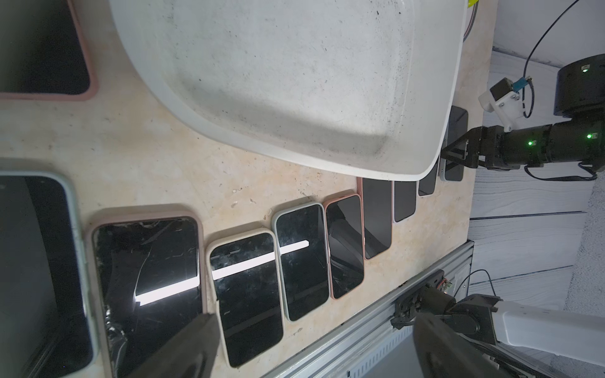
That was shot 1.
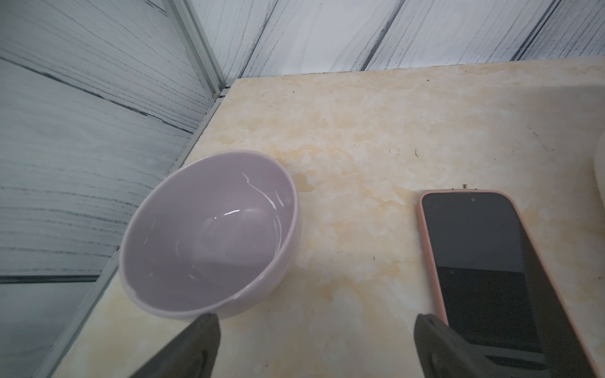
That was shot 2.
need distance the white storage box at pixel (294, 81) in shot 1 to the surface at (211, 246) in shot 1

About 7.4 inches.

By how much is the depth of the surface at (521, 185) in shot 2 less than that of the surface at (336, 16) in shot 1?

2.6 inches.

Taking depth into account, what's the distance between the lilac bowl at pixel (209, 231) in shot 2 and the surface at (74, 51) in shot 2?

About 10.7 inches.

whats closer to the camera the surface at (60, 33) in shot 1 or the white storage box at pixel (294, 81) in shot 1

The surface at (60, 33) in shot 1.

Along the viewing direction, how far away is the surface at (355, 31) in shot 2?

About 12.5 inches.

